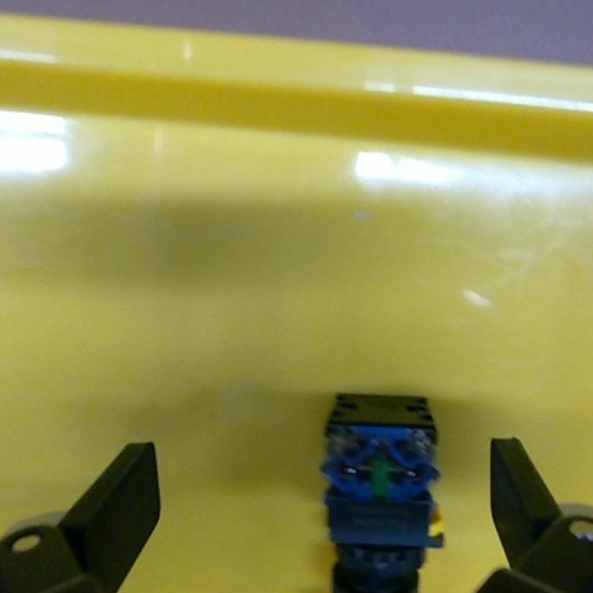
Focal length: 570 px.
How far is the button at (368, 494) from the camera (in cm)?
17.6
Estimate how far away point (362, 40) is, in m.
0.188
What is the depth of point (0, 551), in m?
0.101
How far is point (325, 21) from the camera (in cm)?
18.8
